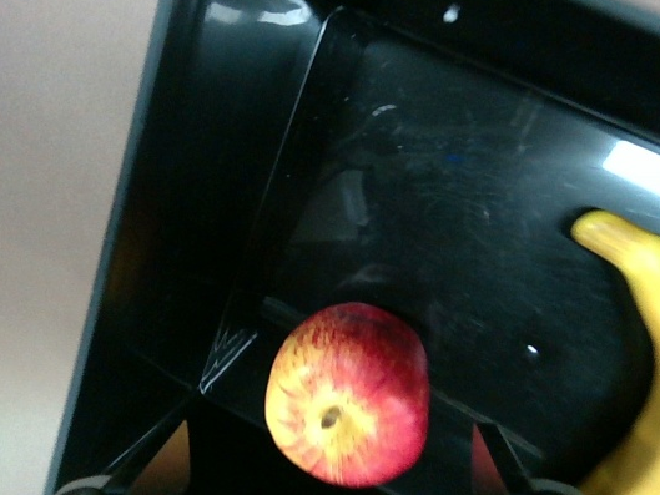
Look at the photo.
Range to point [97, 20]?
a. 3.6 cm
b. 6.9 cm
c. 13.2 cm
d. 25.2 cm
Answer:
d.
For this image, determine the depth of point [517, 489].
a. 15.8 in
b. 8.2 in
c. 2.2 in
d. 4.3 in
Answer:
d.
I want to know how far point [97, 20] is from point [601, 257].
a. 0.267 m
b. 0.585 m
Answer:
a.
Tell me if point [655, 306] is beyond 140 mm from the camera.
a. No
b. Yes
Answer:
b.
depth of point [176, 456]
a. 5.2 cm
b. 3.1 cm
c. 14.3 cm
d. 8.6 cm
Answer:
c.
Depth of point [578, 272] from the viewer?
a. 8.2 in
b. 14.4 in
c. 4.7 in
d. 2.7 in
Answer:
a.
